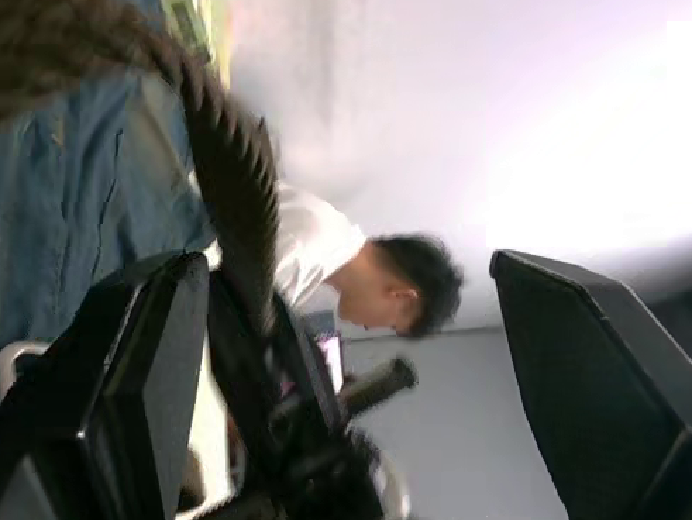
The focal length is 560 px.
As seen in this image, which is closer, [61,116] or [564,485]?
[564,485]

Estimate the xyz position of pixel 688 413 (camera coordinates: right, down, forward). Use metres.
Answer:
(0.036, 0.016, 0.060)

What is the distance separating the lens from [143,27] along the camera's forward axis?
6.6 centimetres

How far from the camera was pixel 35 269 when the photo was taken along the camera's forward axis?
0.792 feet

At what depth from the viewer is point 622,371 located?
6.6 centimetres

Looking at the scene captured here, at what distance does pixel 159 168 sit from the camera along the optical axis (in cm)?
47.6

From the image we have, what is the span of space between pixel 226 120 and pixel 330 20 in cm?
99.1

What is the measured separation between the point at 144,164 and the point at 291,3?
60.1cm

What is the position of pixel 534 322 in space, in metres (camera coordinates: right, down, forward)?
(0.029, 0.010, 0.089)

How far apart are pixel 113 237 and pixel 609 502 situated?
330 millimetres

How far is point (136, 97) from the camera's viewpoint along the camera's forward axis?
0.442 meters

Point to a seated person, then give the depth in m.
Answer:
[341, 262], 0.965 m

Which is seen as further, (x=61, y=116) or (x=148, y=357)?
(x=61, y=116)

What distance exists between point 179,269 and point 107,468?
0.029m

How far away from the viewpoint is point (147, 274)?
7.6 cm

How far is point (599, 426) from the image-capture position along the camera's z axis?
0.230 ft

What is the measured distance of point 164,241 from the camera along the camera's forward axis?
1.469 ft
